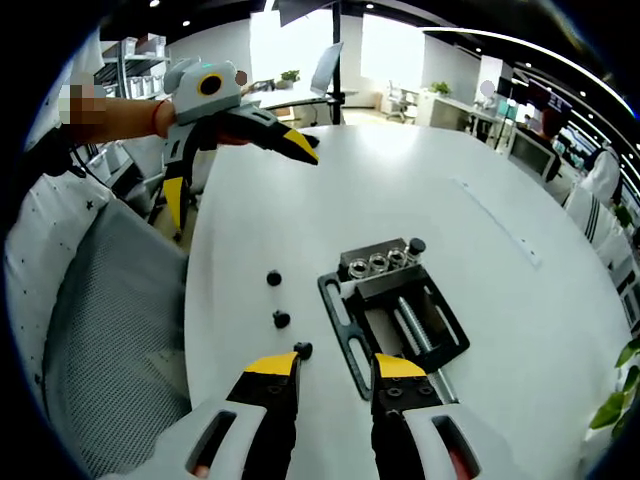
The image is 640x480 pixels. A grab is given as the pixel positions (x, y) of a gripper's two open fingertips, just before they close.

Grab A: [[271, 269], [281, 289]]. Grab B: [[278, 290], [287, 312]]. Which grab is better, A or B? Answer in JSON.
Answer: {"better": "A", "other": "misses"}

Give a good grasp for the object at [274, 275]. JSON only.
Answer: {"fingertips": [[267, 267], [281, 293]]}

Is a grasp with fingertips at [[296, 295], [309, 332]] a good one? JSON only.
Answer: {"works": false, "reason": "misses"}

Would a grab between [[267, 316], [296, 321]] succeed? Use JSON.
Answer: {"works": true}

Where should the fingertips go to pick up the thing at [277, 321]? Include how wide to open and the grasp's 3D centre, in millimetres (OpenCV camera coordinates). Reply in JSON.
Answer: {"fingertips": [[266, 327], [297, 311]], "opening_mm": 39, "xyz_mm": [-53, 68, 220]}

